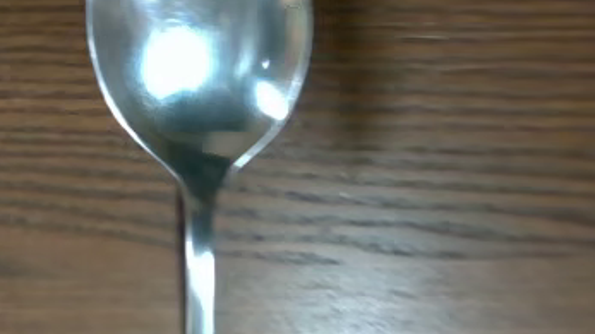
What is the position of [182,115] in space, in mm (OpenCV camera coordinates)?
(-24, -10, 112)

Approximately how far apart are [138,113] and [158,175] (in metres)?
0.018

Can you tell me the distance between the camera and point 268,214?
0.132 meters

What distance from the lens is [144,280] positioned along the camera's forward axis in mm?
132

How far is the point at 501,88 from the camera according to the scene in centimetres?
13.0

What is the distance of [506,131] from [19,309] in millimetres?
124

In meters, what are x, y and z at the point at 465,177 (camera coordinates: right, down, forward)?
(0.038, 0.003, 0.136)

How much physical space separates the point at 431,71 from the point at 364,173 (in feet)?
0.086

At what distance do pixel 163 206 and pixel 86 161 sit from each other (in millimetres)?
20

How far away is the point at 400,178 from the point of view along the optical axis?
13.3 centimetres

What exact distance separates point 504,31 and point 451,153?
27mm

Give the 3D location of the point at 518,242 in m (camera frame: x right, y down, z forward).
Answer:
(0.054, 0.019, 0.144)

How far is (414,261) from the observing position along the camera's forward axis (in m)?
0.142

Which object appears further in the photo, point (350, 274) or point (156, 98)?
point (350, 274)

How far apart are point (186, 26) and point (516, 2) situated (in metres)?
0.068

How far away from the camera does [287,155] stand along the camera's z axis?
0.417 ft

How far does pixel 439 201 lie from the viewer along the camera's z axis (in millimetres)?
137

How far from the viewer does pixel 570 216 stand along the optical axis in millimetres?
144

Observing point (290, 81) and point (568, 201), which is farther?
point (568, 201)

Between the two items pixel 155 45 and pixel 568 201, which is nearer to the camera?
pixel 155 45

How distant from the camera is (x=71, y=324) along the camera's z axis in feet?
0.437
